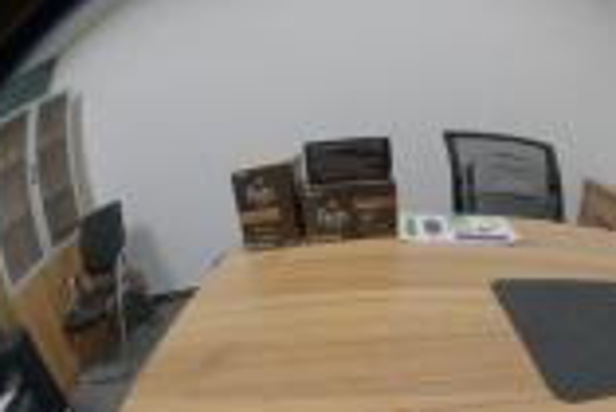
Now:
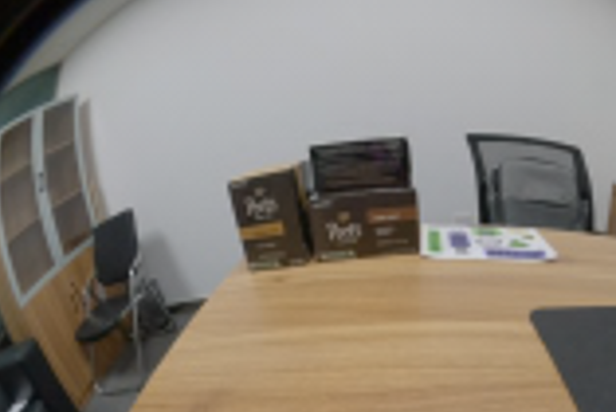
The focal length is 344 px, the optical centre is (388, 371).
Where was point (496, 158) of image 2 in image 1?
[470, 155]
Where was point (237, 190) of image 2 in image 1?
[239, 179]
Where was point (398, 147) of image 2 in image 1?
[381, 145]
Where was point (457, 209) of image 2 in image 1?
[434, 201]
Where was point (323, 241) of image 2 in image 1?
[313, 225]
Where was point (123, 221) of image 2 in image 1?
[110, 213]
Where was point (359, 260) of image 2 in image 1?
[344, 242]
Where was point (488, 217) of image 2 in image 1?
[461, 207]
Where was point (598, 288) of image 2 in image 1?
[554, 265]
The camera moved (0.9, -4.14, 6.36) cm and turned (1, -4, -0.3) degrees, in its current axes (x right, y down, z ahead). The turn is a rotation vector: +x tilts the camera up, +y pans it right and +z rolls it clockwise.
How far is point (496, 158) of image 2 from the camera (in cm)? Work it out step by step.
Match in image 1: (470, 155)
Lens distortion: too large to triangulate
Depth by eye ~ 86.6 cm
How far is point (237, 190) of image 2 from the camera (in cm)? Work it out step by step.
Match in image 1: (239, 179)
Lens distortion: too large to triangulate
Depth by eye ~ 38.3 cm
